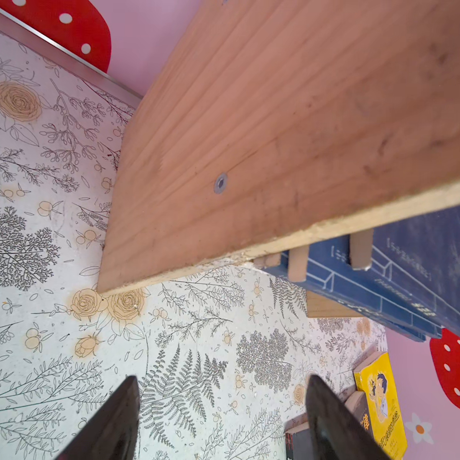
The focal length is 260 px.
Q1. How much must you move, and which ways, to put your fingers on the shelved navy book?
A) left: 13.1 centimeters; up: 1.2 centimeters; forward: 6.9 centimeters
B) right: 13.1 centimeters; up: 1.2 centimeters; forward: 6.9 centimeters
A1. B) right: 13.1 centimeters; up: 1.2 centimeters; forward: 6.9 centimeters

